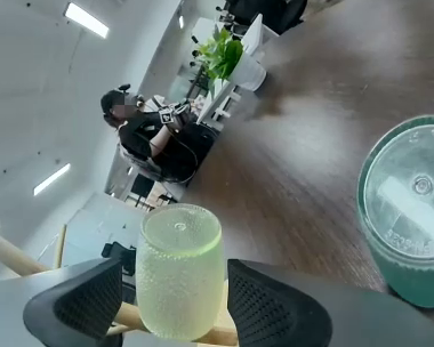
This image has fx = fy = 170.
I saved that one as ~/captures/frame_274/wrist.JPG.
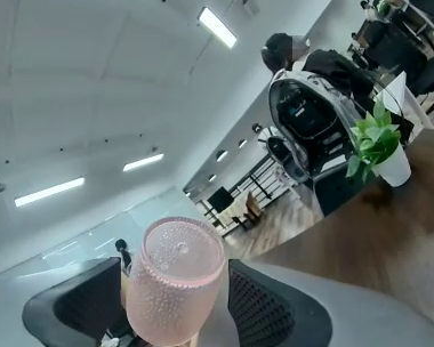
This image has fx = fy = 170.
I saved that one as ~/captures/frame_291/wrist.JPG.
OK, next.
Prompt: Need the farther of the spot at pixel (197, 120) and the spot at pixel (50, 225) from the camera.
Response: The spot at pixel (197, 120)

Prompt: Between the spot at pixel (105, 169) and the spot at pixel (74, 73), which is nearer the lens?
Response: The spot at pixel (74, 73)

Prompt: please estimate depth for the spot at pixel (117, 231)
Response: 347.3 cm

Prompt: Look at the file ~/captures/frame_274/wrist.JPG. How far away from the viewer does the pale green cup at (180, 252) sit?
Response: 8.5 cm

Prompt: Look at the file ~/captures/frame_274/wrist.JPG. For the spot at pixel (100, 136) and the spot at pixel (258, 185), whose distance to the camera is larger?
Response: The spot at pixel (100, 136)

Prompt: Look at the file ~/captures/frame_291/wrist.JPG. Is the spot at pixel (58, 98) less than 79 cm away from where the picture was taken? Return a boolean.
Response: False

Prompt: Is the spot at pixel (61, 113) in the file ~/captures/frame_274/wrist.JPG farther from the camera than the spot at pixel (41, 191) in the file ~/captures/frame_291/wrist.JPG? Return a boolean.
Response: True

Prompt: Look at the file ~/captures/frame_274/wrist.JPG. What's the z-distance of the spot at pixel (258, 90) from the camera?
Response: 52.0 cm

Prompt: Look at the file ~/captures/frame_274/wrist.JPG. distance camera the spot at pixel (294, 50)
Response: 40.3 cm

